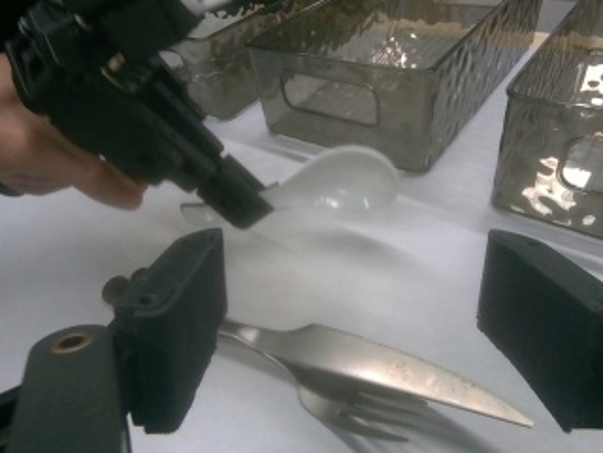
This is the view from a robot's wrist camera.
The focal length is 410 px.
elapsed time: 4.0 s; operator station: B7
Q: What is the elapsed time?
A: 4.0 s
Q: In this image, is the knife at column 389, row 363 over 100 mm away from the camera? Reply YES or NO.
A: YES
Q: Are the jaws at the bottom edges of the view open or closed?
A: Open
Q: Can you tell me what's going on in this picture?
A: A black gripper hovers over a metal knife and fork on a white surface, while another black gripping device near a person's hand holds a white spoon in front of some clear, smoky-tinted bins.
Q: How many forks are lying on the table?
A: One fork
